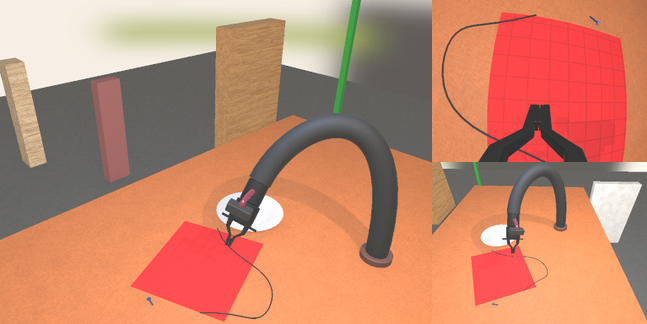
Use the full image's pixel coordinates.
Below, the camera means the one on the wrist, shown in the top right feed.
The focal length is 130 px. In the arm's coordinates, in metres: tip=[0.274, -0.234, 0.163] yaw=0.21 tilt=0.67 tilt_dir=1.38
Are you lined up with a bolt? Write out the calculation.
Bolt: at (597, 22)
Where the gripper would land, going straight down: (528, 107)
Gap right in the picture ~ 0.139 m
Gap up in the picture ~ 0.177 m
Picture right, in the arm's axes = (cos(yaw), sin(yaw)) = (cos(0.21), sin(0.21)) = (0.978, 0.208)
Picture up, in the arm's axes = (-sin(yaw), cos(yaw)) = (-0.208, 0.978)
Move = gap right * picture right + gap up * picture up = 0.139 * (0.978, 0.208) + 0.177 * (-0.208, 0.978) = (0.099, 0.202) m
Goal = tip + move = (0.274, -0.234) + (0.099, 0.202) = (0.373, -0.032) m
Distance to move = sqrt(0.099**2 + 0.202**2) = 0.225 m
Lined up (within 0.02 m)? 0.225 >= 0.02, so no
